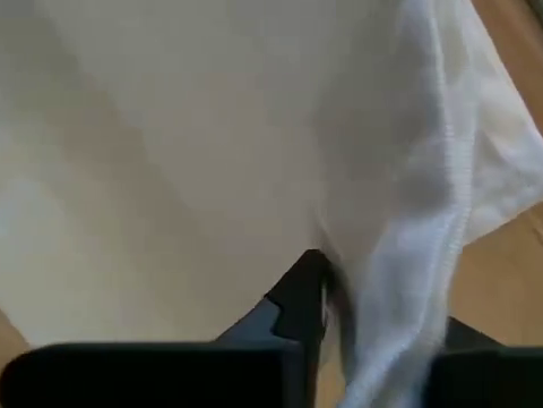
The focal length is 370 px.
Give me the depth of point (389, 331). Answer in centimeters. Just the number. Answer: 7.0
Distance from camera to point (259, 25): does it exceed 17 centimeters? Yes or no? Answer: No.
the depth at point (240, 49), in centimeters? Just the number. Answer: 12.7
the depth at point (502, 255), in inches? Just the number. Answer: 5.2
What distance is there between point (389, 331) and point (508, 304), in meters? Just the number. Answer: 0.099
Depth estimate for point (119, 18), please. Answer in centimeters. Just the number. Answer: 13.6
